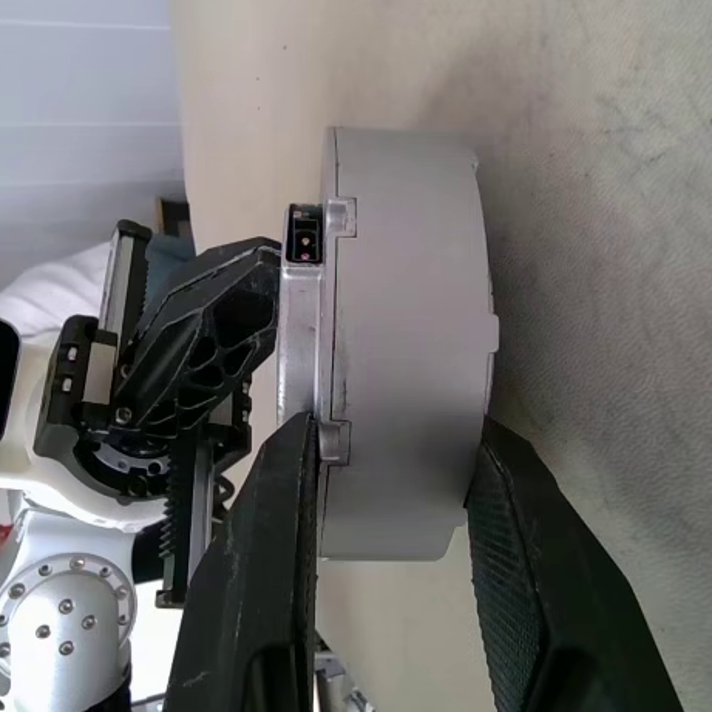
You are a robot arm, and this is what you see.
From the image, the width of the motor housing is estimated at 0.03 m.
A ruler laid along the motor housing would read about 0.07 m.
